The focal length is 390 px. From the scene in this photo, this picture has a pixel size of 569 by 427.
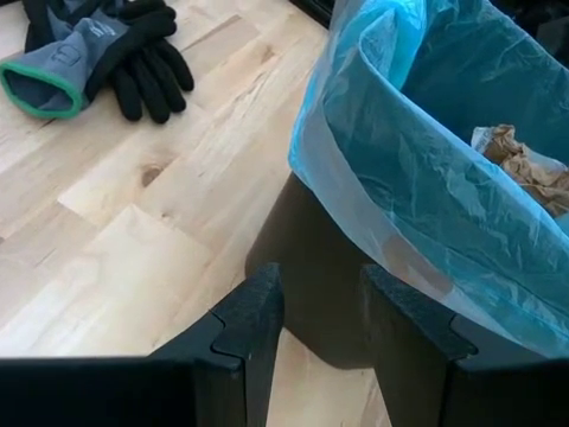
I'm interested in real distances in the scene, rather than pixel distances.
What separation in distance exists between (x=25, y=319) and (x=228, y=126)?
0.266 m

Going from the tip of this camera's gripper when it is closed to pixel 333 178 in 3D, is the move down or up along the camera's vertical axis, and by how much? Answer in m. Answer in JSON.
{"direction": "up", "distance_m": 0.035}

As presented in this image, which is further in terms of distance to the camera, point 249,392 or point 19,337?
point 19,337

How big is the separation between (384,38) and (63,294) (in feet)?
0.880

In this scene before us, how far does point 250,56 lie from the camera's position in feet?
1.681

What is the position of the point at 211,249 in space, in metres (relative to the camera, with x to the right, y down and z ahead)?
(-0.065, 0.032, 0.345)

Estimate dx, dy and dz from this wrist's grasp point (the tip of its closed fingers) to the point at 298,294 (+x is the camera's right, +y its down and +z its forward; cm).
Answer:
(-0.1, 3.7, 16.1)

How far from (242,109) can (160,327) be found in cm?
26.8

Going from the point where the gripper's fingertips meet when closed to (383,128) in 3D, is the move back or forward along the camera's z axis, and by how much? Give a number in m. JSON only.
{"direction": "forward", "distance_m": 0.044}

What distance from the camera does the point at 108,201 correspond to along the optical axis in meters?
0.326

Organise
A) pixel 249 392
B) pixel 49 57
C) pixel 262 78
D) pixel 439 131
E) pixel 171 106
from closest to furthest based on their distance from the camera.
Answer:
pixel 249 392, pixel 439 131, pixel 49 57, pixel 171 106, pixel 262 78

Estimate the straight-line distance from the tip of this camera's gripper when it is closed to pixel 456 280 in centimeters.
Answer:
7.5

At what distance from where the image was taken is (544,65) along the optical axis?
0.275 meters

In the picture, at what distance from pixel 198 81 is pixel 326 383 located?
350mm

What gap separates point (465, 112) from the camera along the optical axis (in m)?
0.304

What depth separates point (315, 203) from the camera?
0.199 metres

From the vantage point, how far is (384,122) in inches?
5.98

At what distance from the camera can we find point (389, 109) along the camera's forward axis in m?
0.149

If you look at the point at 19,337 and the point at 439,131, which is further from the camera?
the point at 19,337

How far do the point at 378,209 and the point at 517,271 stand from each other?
0.193 ft

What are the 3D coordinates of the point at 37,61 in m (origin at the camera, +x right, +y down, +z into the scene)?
(-0.206, -0.127, 0.320)

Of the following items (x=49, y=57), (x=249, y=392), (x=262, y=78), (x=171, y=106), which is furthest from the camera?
(x=262, y=78)

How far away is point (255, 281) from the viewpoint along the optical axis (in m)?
0.091

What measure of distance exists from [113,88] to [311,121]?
0.982 ft

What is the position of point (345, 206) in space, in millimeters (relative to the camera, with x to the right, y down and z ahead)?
(26, -3, 165)

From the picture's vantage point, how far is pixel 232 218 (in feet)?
1.217

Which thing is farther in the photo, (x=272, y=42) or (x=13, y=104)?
(x=272, y=42)
